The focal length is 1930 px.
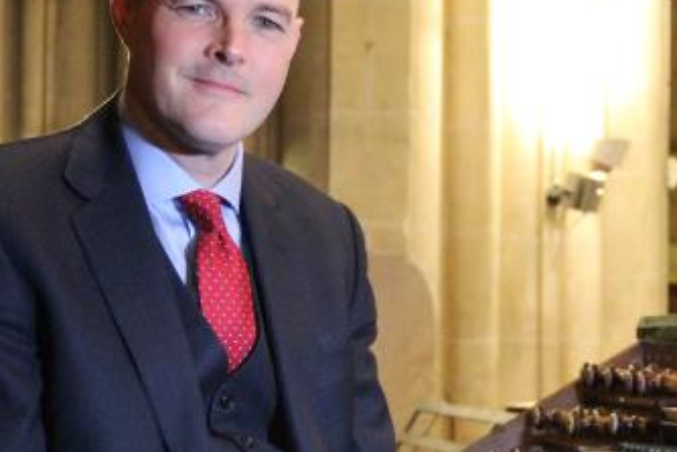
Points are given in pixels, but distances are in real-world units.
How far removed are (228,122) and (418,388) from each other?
6.55 m

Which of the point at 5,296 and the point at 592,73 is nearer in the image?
the point at 5,296

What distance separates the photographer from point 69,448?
2230 mm

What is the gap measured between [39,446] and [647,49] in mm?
7569

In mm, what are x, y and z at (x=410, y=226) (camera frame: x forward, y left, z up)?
(8746, -326, 0)

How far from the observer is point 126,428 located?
223 cm

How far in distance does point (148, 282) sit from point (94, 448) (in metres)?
0.21

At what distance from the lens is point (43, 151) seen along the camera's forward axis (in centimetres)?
239

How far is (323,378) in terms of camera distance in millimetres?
2443

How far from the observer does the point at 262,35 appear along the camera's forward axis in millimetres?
2336

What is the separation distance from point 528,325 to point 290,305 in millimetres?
6867

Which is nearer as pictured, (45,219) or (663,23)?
(45,219)

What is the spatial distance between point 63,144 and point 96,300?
0.77 ft

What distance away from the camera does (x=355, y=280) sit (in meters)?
2.62

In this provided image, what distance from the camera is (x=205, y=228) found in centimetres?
243

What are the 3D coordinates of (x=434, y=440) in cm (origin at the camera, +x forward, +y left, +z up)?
(759, -38, -85)

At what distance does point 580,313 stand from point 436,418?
94cm

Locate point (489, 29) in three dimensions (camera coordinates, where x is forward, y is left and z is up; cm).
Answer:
(905, -71, 92)

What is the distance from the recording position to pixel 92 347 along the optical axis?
88.5 inches

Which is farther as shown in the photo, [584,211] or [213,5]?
[584,211]

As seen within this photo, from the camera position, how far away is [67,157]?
2375 mm
